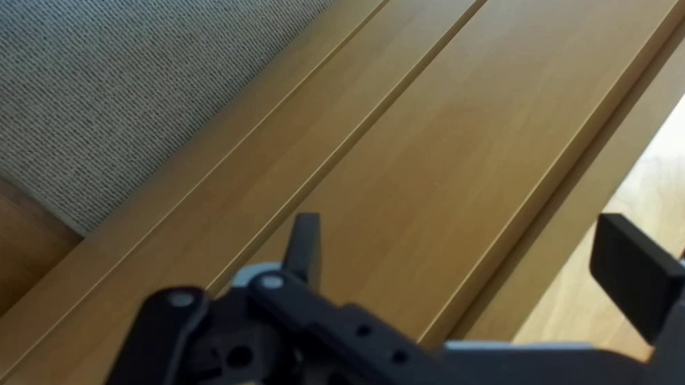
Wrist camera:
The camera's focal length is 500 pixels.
The depth of the point at <69, 226> is 80 cm.
The depth of the point at <231, 381> is 12 cm.
The point at <235, 19> is at a depth of 86 cm.
Of the point at <482, 373> and the point at <390, 213>, the one nearer the lens is the point at <482, 373>.
